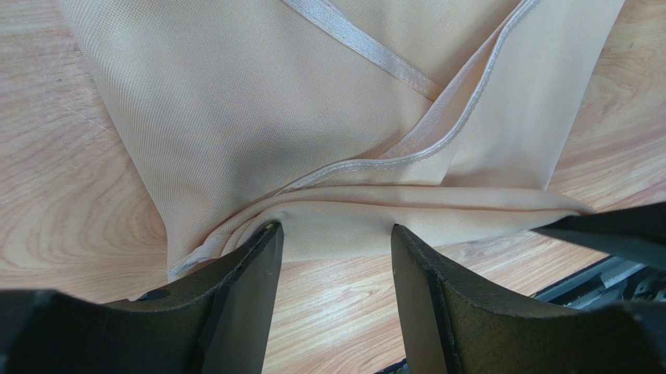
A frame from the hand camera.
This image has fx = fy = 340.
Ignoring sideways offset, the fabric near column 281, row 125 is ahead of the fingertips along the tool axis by 1.1 inches.
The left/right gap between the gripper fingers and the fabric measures 0.9 inches left.
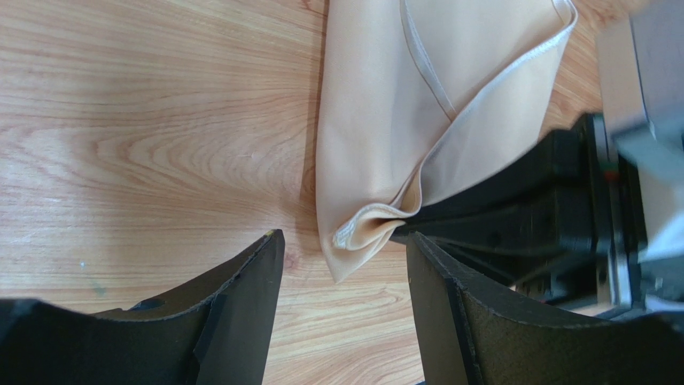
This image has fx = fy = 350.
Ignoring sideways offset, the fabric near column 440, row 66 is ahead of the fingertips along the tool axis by 5.7 inches.
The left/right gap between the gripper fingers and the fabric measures 2.6 inches right.
